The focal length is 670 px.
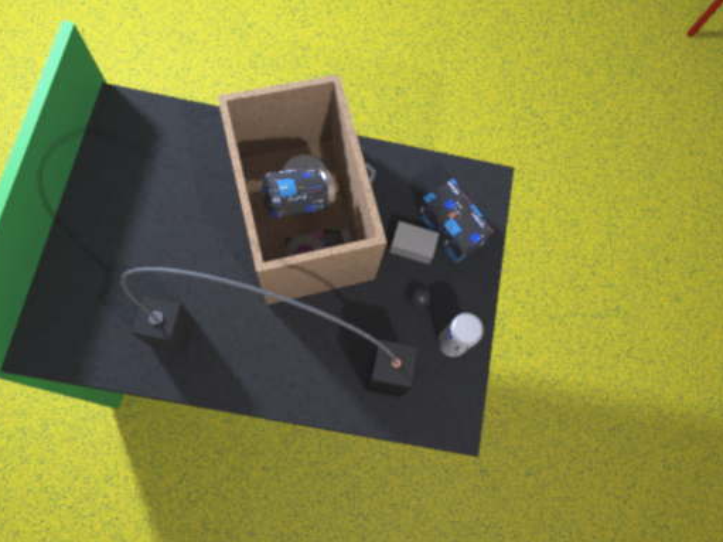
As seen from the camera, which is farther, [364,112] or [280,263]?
[364,112]

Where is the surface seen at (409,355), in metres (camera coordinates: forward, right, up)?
(1.052, 0.075, -0.132)

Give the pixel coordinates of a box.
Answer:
(454, 220)

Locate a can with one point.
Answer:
(460, 334)

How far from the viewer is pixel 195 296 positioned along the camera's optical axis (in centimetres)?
121.7

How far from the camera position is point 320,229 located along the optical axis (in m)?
1.261

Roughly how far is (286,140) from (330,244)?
219 millimetres

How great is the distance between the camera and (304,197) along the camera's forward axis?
1.088 m

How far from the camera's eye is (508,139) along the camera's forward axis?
215.4 centimetres

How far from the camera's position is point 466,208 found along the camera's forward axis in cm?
121.0

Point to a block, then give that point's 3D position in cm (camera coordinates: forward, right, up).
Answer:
(413, 242), at (122.7, 9.5, 5.2)

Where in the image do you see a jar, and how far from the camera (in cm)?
(297,191), 108.0 cm

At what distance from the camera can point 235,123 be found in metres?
1.158

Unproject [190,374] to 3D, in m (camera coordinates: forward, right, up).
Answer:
(1.180, -0.292, -0.176)

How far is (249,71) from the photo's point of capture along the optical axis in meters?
2.158

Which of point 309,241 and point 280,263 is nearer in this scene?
point 280,263

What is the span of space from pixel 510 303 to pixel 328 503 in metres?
0.765

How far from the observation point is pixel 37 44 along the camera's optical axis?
2.133m

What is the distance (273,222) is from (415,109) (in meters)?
1.054

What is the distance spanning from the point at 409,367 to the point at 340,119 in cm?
42.7
